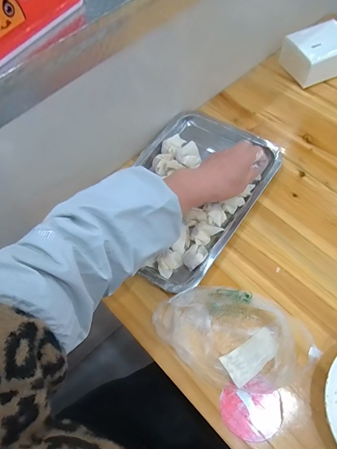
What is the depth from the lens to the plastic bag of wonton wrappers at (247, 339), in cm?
38.2
